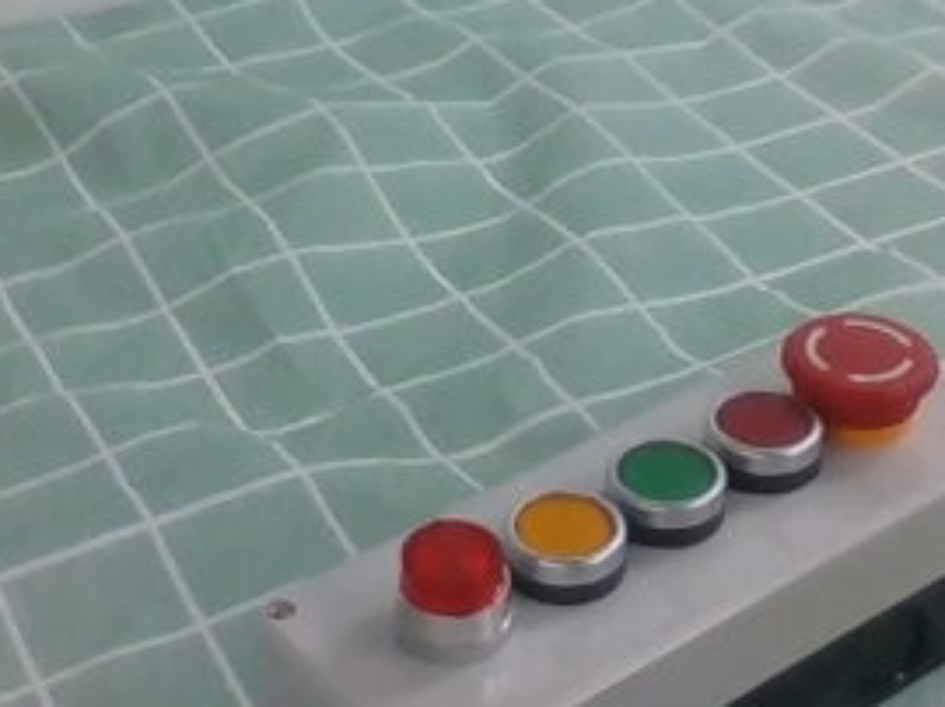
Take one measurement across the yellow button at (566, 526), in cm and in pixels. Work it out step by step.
True span ≈ 2.3 cm
Endpoints: (516, 526), (614, 526)
Span in pixels = 614 - 516 = 98 px
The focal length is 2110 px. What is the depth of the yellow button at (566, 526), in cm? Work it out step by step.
Depth = focal length * true span / span in pixels = 2110 * 2.3 / 98 = 49.5 cm
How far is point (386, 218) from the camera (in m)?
0.753
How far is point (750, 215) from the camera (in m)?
0.747
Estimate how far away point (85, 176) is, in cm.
78.7
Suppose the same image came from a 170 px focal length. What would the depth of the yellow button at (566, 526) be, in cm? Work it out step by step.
Depth = focal length * true span / span in pixels = 170 * 2.3 / 98 = 4.0 cm
